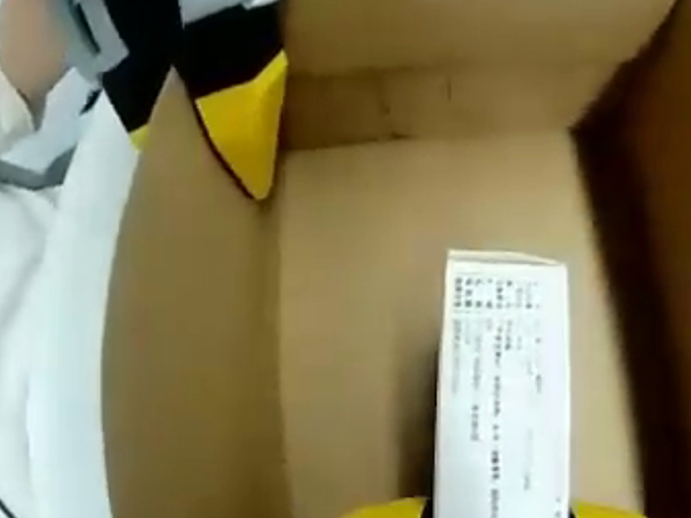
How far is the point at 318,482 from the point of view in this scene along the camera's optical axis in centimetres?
14.3

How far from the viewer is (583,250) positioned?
151 millimetres

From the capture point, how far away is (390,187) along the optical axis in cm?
17.9

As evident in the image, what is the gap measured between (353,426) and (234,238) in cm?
7.7

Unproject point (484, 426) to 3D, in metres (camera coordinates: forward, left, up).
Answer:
(0.080, -0.027, -0.035)

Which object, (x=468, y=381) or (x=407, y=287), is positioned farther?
(x=407, y=287)

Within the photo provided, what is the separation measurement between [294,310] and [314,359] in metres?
0.02

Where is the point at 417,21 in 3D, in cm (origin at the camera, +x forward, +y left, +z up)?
(12.5, -1.8, 7.8)

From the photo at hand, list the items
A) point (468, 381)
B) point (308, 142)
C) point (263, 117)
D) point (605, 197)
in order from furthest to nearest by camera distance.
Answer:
point (308, 142), point (605, 197), point (263, 117), point (468, 381)

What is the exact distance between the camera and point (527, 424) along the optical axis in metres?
0.08

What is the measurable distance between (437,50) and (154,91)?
0.09 m

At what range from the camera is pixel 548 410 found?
0.08 m

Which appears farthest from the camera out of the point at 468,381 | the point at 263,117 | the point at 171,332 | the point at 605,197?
the point at 605,197

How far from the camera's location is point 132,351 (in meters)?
0.09

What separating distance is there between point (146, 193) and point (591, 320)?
153mm

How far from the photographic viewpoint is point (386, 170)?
18.3cm

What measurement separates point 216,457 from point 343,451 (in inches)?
2.01

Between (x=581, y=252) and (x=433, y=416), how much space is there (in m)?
0.09

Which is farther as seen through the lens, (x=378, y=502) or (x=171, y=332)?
(x=378, y=502)

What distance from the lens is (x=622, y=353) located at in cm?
13.3

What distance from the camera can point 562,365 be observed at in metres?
0.08

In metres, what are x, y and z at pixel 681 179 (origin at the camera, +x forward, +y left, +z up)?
(0.110, -0.108, 0.031)

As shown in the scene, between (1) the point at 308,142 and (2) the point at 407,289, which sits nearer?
(2) the point at 407,289
